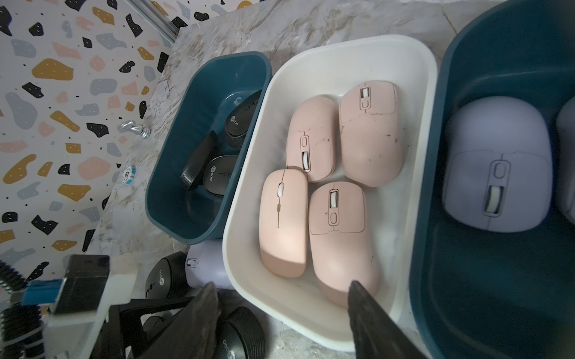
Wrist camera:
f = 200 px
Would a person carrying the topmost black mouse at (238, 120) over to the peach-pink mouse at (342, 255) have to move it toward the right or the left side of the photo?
Right.
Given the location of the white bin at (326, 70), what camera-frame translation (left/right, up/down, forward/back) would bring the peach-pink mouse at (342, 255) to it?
0.1cm to the left, 17.9cm up and 5.8cm forward.
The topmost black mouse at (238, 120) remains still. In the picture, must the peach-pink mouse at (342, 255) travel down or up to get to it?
Up.
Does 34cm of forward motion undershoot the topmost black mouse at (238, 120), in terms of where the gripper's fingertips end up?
No.
